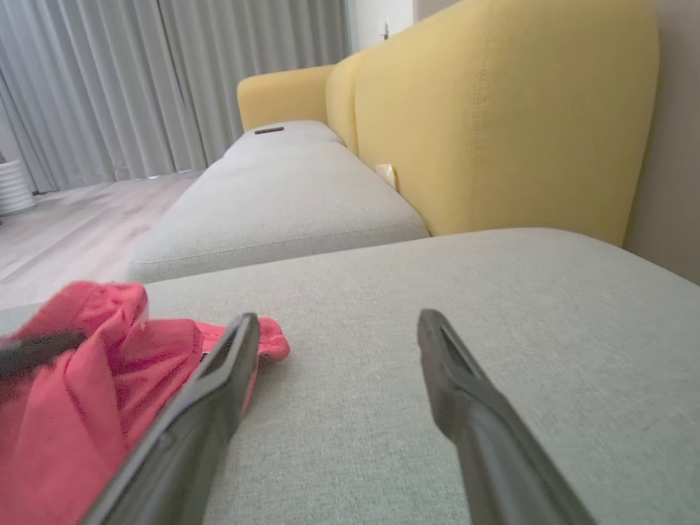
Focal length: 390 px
**I want to know how far point column 597, row 461 is from the camera. No need to be exact.**
Approx. 202 mm

**Could you estimate how far the garment located at column 63, row 405 is from the camera? No need to be exact.**
Approx. 181 mm

**How far is point column 167, row 461 from me, looking through this camera? No need to be exact.**
Approx. 63 mm

**Say whether point column 77, row 484 sits closer to the lens than point column 79, row 218 does. Answer yes or no.**
Yes

**the depth at point column 320, row 170? No need to be exact.**
Approx. 1025 mm

**How far into the scene is point column 605, row 291, counting from the camera? No need to be exact.**
Approx. 354 mm

